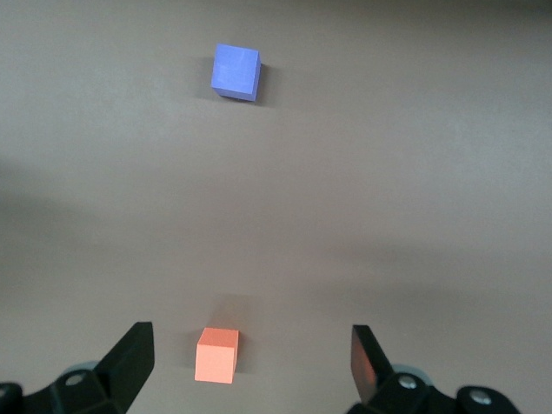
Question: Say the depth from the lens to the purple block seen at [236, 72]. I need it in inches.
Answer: approximately 18.5 in

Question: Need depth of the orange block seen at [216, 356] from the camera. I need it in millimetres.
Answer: approximately 535 mm

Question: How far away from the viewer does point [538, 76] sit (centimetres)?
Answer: approximately 52.9 cm

